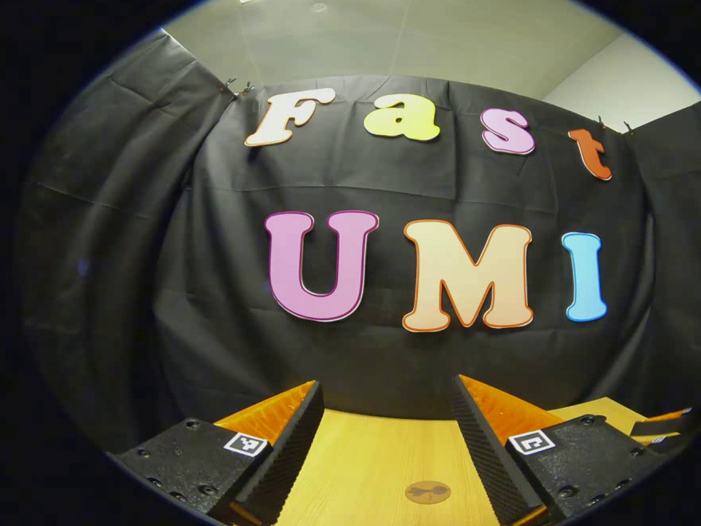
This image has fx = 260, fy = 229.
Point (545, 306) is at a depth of 50.4 cm.
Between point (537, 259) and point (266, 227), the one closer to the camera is point (537, 259).
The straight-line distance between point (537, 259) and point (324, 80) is 109.4 cm.
